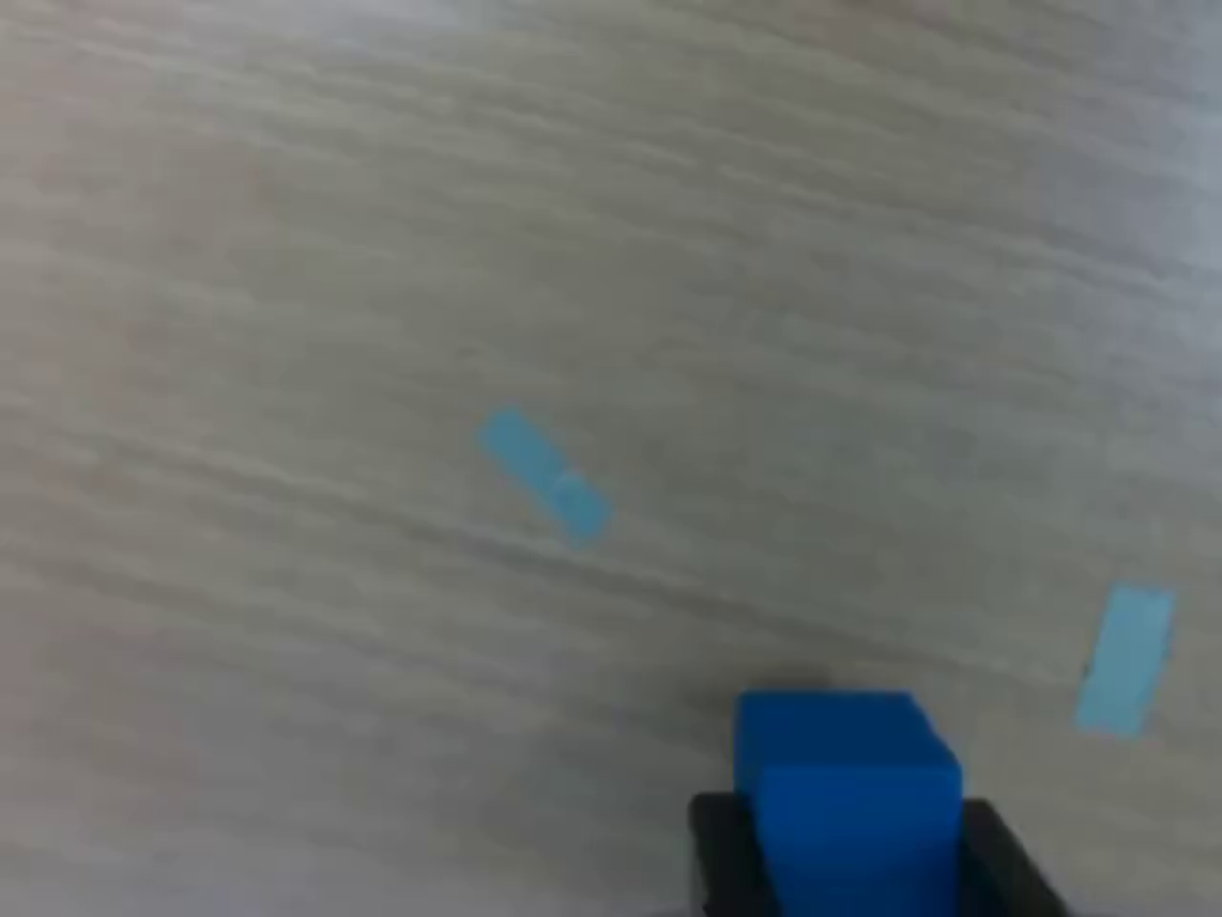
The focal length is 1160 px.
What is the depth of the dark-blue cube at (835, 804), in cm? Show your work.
Physical span ≈ 2.6 cm
Edges: (751, 804), (961, 804)
Span in pixels = 961 − 751 = 210 px
Distance from the camera = focal length × physical span ÷ span in pixels = 1160 × 2.6 ÷ 210 = 14.4 cm
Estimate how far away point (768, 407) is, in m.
0.173
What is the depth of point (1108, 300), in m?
0.169
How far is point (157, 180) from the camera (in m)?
0.167
